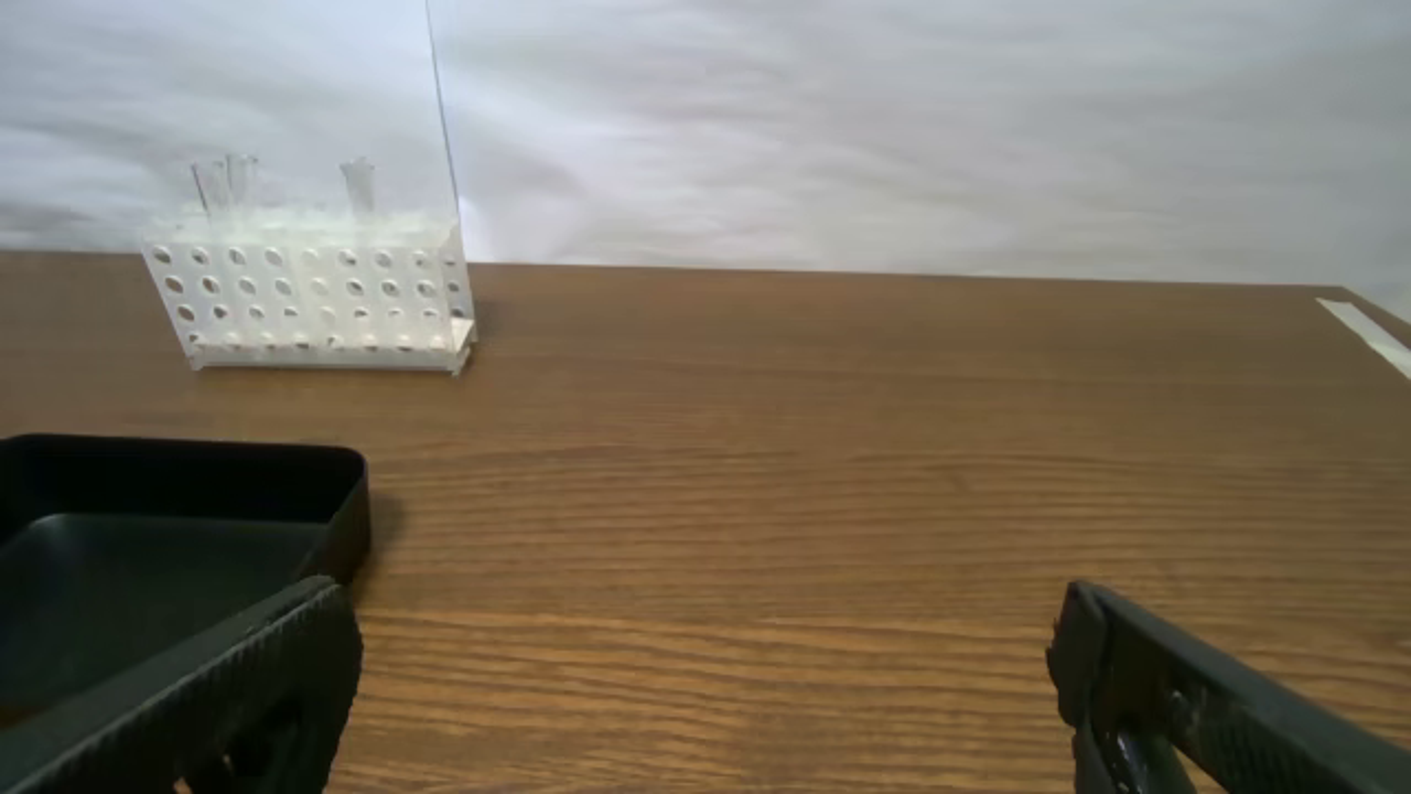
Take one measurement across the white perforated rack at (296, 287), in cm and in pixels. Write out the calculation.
True size: about 18.8 cm
Edge pixels: (148, 267), (463, 272)
Apparent size = sqrt((463 - 148)^2 + (272 - 267)^2) = 315 px
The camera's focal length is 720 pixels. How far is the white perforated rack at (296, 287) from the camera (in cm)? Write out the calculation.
Distance = focal length * true size / apparent size = 720 * 18.8 / 315 = 43.0 cm
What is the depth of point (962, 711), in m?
0.273
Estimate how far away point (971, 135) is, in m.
0.561
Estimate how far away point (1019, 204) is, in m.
0.590
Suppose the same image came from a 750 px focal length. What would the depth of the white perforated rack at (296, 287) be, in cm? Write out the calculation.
Distance = focal length * true size / apparent size = 750 * 18.8 / 315 = 44.8 cm
